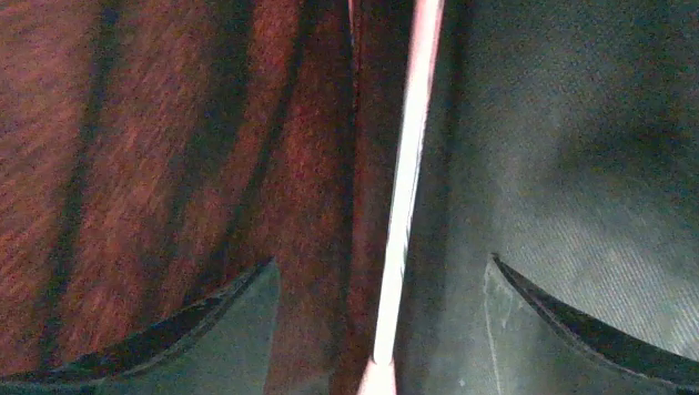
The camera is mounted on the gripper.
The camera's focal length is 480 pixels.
The spot at pixel (622,42) sits 123 mm from the camera.
The spot at pixel (260,287) sits 125 mm from the camera.
The spot at pixel (576,64) sits 134 mm from the camera.
The spot at pixel (387,42) sits 162 mm from the camera.
The spot at pixel (375,26) sits 164 mm from the camera.
The spot at pixel (692,91) sits 113 mm from the camera.
The spot at pixel (665,102) has a depth from the camera of 118 mm.
